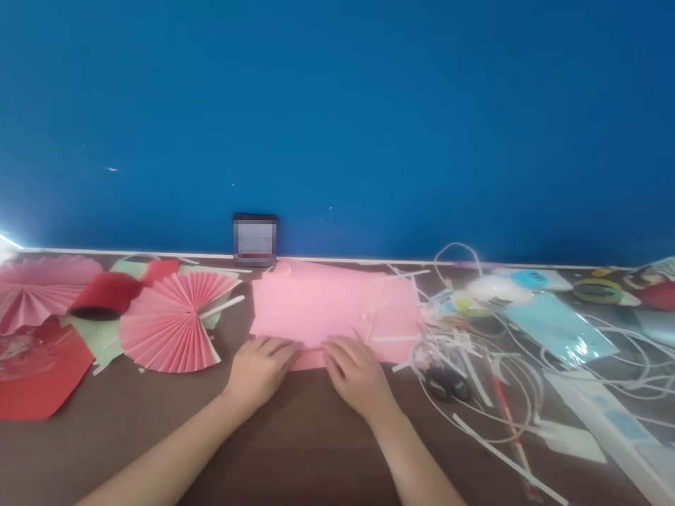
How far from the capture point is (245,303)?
0.393 meters

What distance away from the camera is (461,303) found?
0.402 metres

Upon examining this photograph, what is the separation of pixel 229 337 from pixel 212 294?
9.8cm

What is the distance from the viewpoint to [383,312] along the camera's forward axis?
0.452 m

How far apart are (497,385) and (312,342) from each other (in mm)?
297

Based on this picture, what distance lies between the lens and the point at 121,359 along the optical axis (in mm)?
266

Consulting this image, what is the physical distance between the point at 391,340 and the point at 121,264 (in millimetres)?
541

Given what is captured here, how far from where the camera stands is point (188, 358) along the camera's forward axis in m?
0.280

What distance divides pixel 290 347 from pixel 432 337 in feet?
0.855

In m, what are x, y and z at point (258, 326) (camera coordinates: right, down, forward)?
(-0.136, 0.169, 0.366)

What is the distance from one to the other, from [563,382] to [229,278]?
0.595 meters

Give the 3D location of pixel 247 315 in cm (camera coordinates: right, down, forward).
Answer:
(-16.1, 15.1, 37.8)

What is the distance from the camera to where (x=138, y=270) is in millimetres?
360

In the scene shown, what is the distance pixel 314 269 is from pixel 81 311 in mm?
401

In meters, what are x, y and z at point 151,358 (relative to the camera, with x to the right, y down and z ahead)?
(-0.256, 0.196, 0.261)

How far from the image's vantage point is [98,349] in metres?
0.256

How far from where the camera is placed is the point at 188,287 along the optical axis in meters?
0.346

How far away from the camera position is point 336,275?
0.492 m
